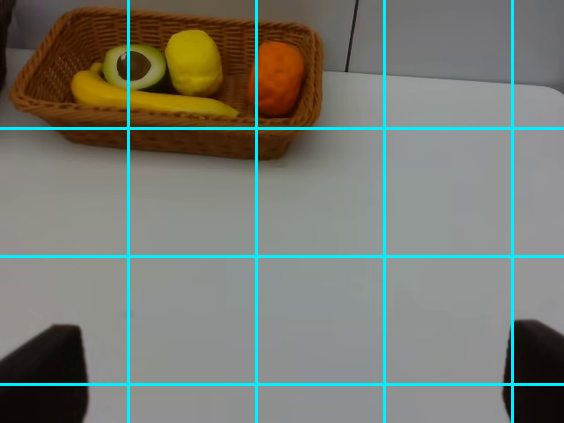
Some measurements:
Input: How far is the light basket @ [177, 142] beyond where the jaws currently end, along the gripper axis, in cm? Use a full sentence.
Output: To be level with the light basket @ [177, 142], the gripper must still advance 42.2 cm.
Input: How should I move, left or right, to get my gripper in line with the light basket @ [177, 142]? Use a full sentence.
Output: Relative to the gripper, the light basket @ [177, 142] is on the left.
